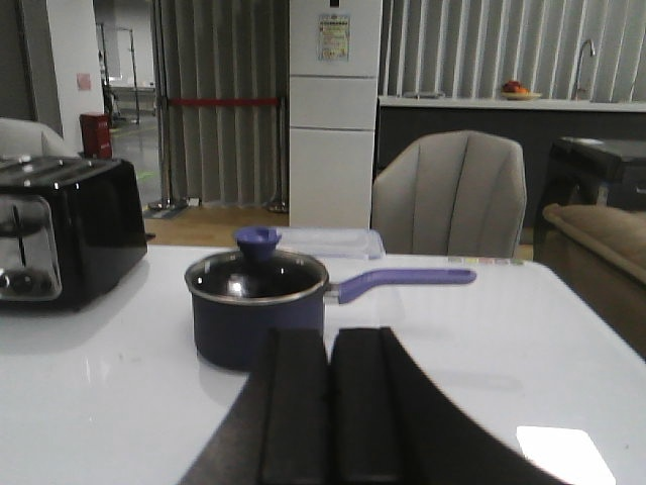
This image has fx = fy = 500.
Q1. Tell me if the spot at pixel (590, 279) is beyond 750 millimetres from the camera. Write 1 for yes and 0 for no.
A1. 1

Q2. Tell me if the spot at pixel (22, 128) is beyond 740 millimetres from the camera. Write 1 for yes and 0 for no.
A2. 1

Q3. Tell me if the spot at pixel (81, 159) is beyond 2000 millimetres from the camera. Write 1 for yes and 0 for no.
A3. 0

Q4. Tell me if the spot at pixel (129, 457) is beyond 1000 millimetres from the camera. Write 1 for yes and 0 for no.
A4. 0

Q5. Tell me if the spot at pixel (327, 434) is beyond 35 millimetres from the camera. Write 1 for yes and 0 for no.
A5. 1

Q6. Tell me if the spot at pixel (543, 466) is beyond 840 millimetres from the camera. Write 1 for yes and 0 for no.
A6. 0

